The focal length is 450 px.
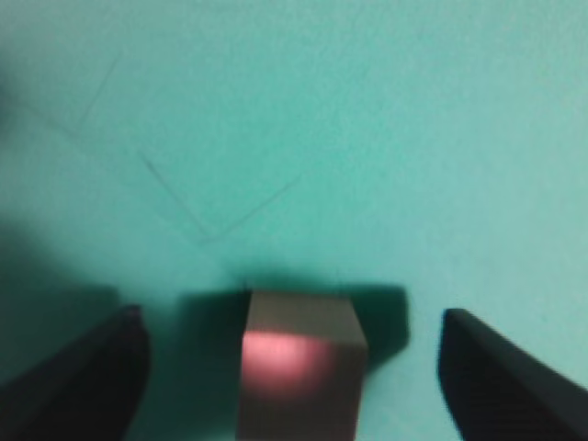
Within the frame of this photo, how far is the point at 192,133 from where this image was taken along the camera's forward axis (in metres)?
0.126

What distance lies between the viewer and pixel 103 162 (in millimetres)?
127

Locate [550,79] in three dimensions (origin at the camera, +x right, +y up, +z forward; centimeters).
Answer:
(7.2, 3.5, 12.9)

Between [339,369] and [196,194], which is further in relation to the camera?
[196,194]

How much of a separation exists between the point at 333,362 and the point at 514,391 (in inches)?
1.52

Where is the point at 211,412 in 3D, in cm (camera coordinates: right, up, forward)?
(-2.6, -6.5, 14.1)

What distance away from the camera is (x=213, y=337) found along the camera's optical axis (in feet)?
0.447

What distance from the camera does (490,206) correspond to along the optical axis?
0.441ft

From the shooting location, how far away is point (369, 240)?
13.5cm

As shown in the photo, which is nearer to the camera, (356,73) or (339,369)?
(339,369)

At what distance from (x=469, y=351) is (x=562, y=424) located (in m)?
0.031

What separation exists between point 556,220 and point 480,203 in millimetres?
24

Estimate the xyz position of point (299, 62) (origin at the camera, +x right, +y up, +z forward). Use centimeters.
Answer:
(0.1, 3.9, 12.5)

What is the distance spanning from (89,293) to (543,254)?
0.136m

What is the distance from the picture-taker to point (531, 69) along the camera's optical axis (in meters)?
0.128

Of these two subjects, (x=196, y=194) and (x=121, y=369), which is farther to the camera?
(x=196, y=194)

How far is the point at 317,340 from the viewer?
0.348ft

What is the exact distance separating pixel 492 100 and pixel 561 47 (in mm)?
24

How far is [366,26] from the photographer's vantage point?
0.409ft

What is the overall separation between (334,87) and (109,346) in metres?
0.086

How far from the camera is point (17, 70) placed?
0.123 metres
